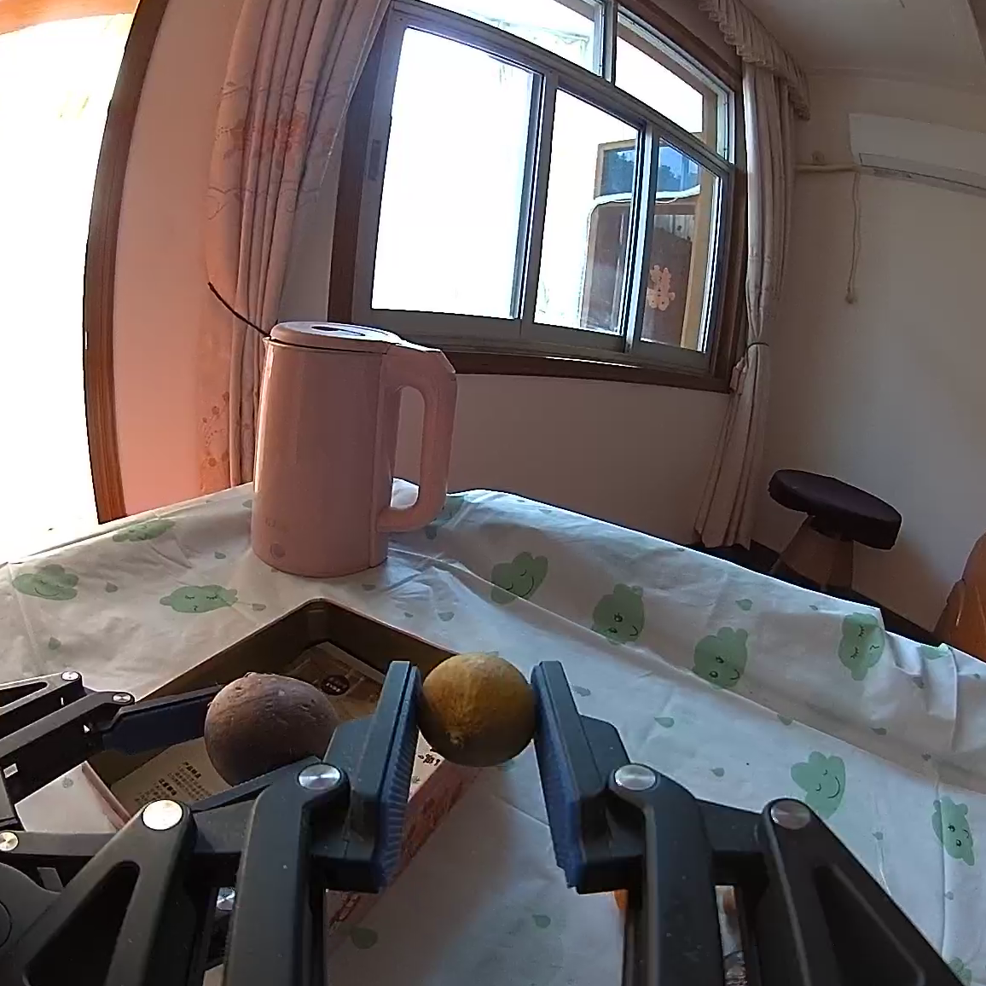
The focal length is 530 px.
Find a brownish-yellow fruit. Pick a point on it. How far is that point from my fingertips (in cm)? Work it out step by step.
Where the fingertips would meet: pixel (474, 685), depth ≈ 12.9 cm
Brownish-yellow fruit: pixel (475, 710), depth ≈ 10.3 cm
Forward = object depth - fingertip depth = 10.3 - 12.9 = -2.6 cm
Right of the fingertips ≈ 0.0 cm
Down from the fingertips ≈ -0.2 cm
Straight-line distance = √(forward² + right² + down²) = √((-2.6)² + 0.0² + (-0.2)²) = 2.6 cm
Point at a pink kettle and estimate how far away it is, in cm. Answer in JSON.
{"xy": [324, 518], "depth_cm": 45.3}
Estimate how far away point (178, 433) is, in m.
0.980
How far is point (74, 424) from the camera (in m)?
0.864
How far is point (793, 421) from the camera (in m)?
2.125
